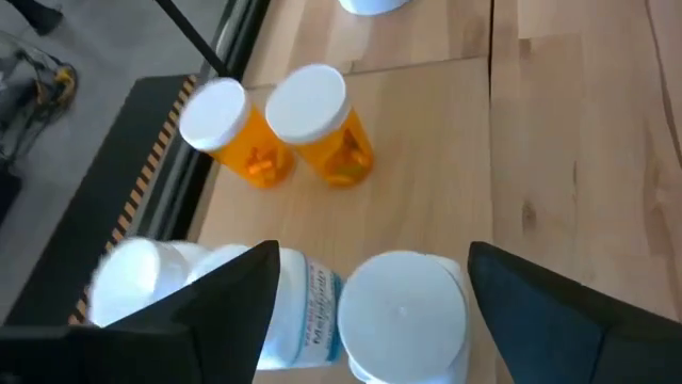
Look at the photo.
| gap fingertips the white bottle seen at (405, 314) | 2.0 centimetres |
